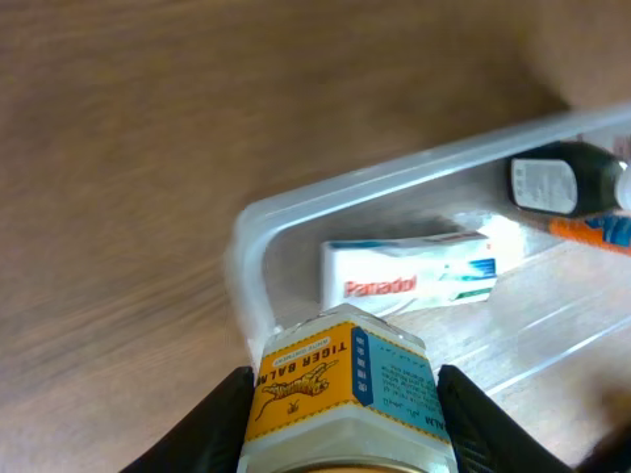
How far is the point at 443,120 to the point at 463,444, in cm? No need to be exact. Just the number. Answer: 26
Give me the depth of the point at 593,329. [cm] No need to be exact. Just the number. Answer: 39
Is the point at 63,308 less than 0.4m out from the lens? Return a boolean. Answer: true
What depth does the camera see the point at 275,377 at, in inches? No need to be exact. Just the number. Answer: 3
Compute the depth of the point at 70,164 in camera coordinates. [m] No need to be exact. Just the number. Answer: 0.24
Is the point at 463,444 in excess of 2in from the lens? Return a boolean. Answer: true
